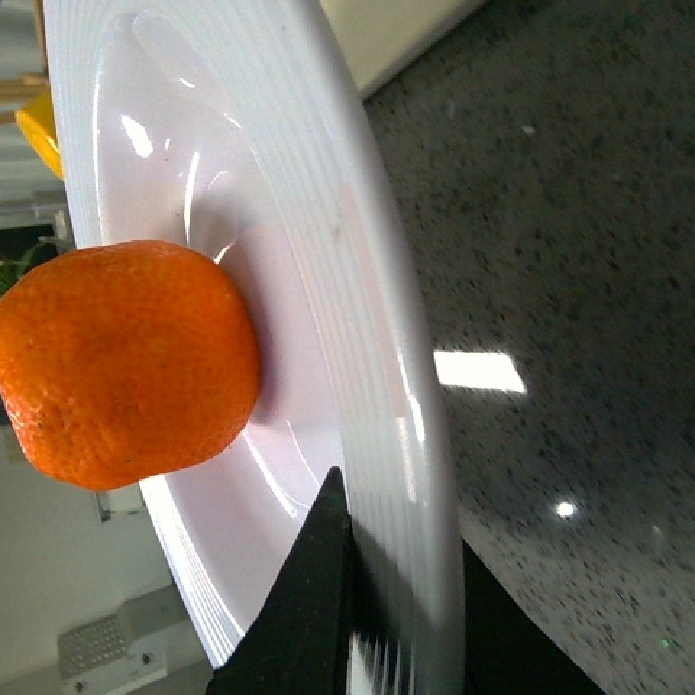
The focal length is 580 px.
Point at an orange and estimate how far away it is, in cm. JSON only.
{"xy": [123, 343], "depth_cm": 13.8}
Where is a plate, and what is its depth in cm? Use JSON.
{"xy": [213, 131], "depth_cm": 14.8}
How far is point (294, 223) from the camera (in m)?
0.070
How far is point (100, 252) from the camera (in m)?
0.151
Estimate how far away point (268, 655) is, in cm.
6.1
